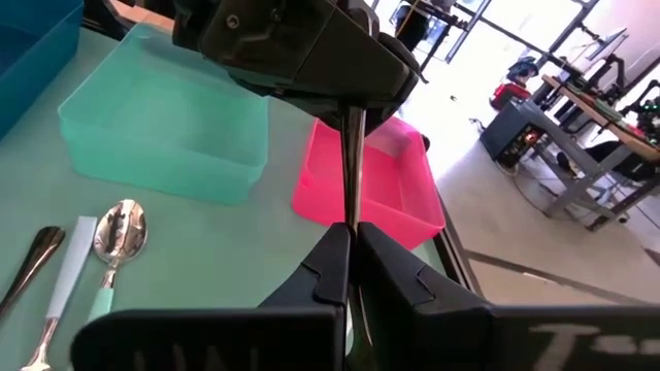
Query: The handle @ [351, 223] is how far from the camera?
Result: 10.8 centimetres
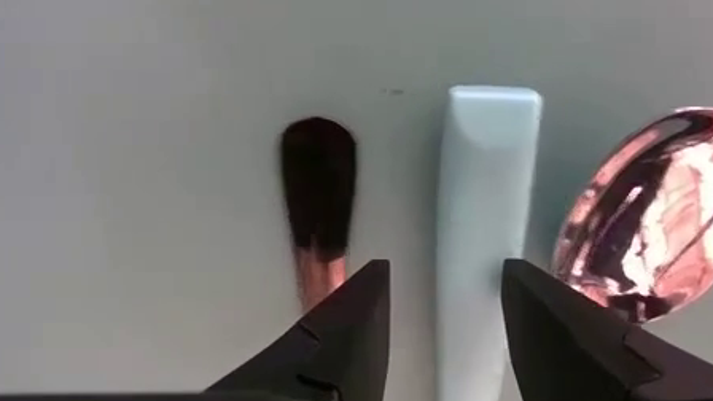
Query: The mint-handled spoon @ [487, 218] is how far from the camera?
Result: 10.6 centimetres
